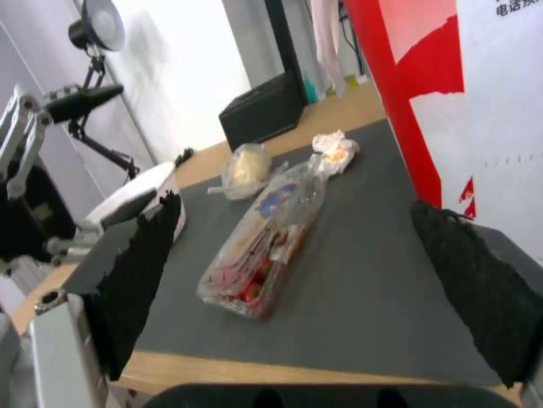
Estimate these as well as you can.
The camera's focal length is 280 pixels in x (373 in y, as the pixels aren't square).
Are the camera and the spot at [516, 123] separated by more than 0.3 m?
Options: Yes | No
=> No
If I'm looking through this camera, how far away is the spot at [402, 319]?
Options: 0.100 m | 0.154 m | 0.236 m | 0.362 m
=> 0.236 m
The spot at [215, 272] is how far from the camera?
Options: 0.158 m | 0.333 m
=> 0.333 m
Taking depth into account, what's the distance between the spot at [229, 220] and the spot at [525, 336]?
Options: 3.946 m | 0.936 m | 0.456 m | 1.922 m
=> 0.456 m
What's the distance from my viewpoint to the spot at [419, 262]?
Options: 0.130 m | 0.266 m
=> 0.266 m
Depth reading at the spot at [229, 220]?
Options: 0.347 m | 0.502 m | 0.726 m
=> 0.502 m
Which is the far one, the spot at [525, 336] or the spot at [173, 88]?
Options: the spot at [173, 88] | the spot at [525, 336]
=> the spot at [173, 88]
